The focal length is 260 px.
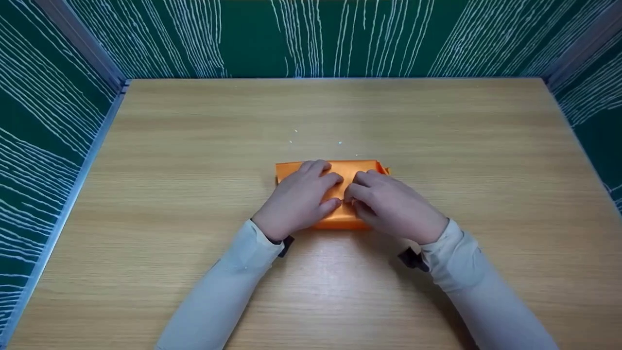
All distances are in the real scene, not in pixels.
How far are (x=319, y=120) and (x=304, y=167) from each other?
0.743ft

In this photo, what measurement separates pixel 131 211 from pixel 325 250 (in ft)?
1.328

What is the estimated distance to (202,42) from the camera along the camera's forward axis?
2.110 ft

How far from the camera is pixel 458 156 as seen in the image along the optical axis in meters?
0.556

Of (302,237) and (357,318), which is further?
(302,237)

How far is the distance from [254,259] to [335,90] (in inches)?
19.48

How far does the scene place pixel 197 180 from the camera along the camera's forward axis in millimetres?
560

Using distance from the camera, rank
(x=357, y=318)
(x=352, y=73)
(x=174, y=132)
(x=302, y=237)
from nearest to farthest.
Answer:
(x=357, y=318) < (x=302, y=237) < (x=174, y=132) < (x=352, y=73)

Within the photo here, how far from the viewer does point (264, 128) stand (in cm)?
61.9

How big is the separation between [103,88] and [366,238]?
803 mm

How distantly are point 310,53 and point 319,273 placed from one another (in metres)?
0.529

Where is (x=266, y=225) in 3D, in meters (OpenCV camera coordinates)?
(-0.045, 0.067, 0.357)

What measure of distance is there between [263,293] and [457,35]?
2.333ft

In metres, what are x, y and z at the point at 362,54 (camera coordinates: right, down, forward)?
(0.175, -0.340, 0.711)

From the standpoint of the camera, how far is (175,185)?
0.555 meters

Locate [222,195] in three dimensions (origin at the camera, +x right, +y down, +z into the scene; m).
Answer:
(-0.161, 0.038, 0.540)

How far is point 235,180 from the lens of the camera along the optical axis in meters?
0.555

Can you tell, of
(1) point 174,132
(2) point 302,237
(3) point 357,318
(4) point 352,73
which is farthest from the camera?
(4) point 352,73

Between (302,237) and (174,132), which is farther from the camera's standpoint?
(174,132)

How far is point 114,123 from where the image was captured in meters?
0.643

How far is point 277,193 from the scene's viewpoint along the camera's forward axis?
0.386 m

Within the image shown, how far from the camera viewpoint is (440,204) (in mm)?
516

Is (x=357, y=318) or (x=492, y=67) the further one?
(x=492, y=67)
